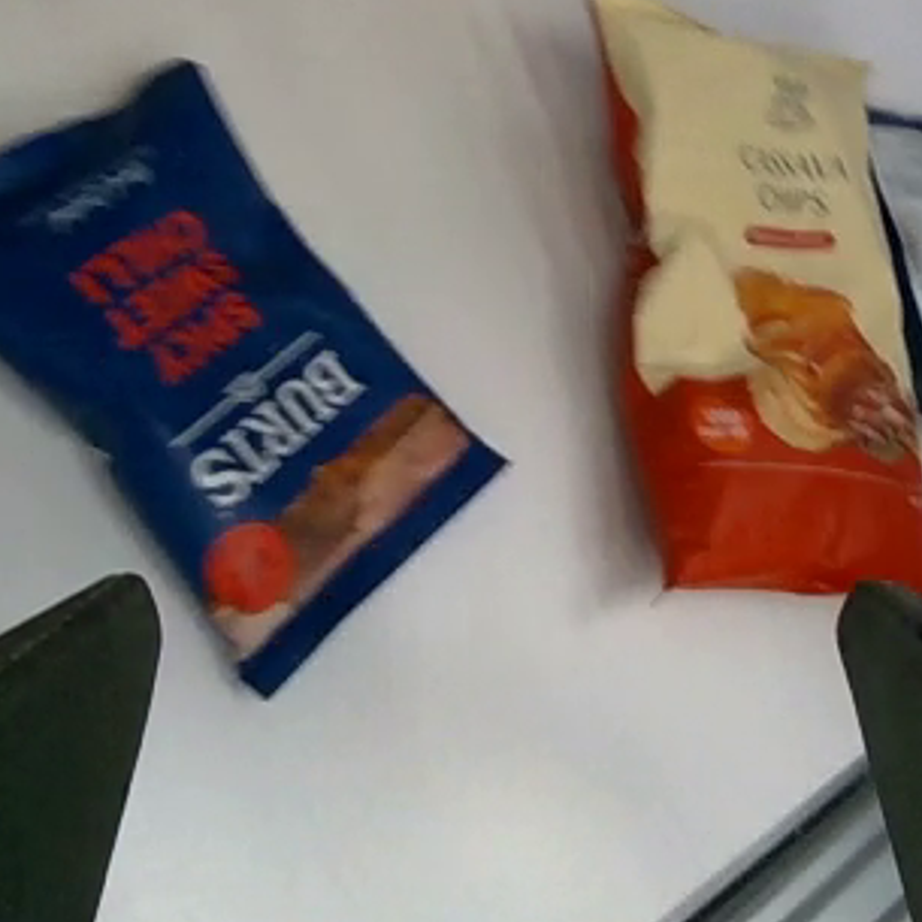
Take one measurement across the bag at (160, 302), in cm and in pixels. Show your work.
Real span ≈ 19.1 cm
Edges: (26, 139), (386, 575)
Apparent span = √((386 − 26)² + (575 − 139)²) = 565 px
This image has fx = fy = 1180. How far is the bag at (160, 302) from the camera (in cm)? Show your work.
Distance from the camera = focal length × real span ÷ apparent span = 1180 × 19.1 ÷ 565 = 39.9 cm
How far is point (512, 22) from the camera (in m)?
0.555
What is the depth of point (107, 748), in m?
0.131
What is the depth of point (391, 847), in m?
0.411
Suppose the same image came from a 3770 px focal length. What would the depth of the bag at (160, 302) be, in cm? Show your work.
Distance from the camera = focal length × real span ÷ apparent span = 3770 × 19.1 ÷ 565 = 127.4 cm
